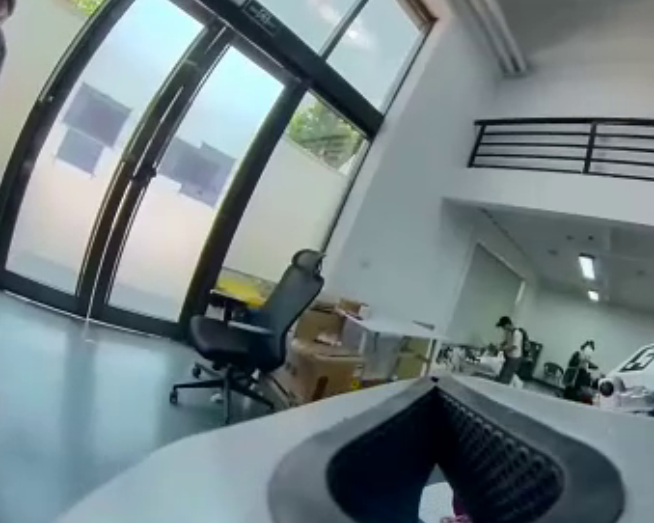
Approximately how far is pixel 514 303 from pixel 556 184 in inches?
159.46

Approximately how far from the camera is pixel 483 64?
324.8cm

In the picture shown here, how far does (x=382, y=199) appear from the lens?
2.99 meters

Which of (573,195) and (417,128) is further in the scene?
(417,128)

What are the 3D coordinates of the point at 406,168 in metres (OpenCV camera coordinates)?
(0.831, -1.028, 3.040)

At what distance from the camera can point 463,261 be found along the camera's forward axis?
4011 mm

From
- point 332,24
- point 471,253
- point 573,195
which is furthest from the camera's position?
point 471,253

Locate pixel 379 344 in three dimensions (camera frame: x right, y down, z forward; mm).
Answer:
(531, 911, 3130)

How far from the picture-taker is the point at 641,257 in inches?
91.36

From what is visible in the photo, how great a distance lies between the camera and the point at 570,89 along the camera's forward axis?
2495mm

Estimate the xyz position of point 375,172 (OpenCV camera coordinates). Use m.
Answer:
(0.456, -0.900, 2.867)

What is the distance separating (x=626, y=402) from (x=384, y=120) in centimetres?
331.3

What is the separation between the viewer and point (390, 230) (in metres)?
3.14

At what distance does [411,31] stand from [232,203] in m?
2.99

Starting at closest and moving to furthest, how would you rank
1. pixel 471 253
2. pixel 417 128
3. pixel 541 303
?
pixel 417 128
pixel 471 253
pixel 541 303

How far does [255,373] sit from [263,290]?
0.74 meters

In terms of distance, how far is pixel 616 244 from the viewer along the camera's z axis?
2421mm

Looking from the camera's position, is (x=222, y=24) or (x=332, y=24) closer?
(x=222, y=24)

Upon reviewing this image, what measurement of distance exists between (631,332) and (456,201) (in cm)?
473.8

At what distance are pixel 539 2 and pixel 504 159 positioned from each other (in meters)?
2.68

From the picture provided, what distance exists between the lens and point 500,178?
2.85 metres

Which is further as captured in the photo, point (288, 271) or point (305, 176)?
point (305, 176)

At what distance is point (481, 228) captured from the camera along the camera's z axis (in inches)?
161.49
